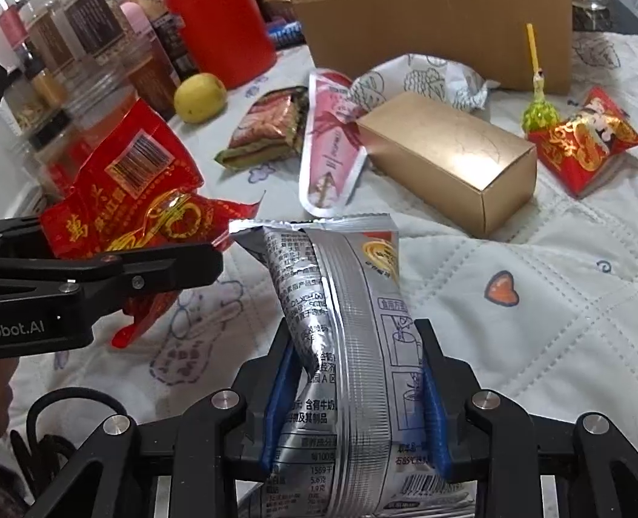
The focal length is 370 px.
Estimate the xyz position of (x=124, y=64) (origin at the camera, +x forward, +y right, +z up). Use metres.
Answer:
(0.344, -0.230, 0.215)

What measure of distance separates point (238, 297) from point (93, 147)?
293mm

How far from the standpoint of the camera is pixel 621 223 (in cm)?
14.4

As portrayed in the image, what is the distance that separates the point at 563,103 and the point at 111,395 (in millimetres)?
363

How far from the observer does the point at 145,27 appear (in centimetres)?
39.4

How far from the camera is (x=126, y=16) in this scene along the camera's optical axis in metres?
0.360

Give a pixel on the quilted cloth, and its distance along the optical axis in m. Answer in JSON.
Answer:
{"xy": [575, 300], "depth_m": 0.129}

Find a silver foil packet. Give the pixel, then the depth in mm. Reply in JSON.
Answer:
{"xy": [345, 360], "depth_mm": 85}

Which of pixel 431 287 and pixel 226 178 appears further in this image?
pixel 226 178

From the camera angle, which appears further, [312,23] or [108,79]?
[108,79]

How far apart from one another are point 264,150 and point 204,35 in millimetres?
216

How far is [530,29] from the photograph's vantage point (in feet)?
0.560

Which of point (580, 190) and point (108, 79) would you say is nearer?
point (580, 190)

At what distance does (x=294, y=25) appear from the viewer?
1.449ft

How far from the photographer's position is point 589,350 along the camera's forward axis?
0.113 meters

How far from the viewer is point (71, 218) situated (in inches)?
6.17

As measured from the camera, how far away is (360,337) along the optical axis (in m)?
0.091

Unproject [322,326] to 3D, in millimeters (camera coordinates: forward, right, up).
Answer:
(90, 1, -16)

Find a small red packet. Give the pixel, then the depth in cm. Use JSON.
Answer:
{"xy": [588, 140], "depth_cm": 15.9}

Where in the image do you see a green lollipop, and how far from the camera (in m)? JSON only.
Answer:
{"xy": [536, 106], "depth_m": 0.187}

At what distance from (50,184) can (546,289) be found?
50.3 centimetres
